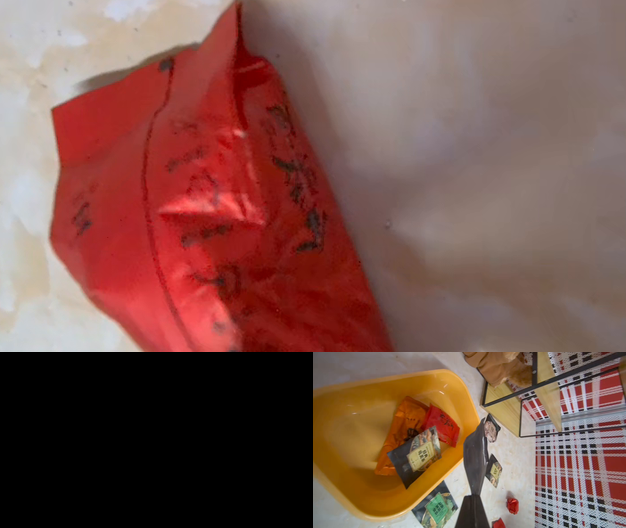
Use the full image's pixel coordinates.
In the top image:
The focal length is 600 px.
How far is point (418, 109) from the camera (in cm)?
11.3
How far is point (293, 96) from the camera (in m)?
0.123
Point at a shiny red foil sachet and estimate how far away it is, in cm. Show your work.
Position in the image: (225, 253)
Edges: (123, 329), (345, 227)
Apparent size = √((345 - 123)² + (329 - 227)²) = 244 px
True size ≈ 4.3 cm
Depth = focal length · true size / apparent size = 600 · 4.3 / 244 = 10.6 cm
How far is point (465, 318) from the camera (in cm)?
11.6
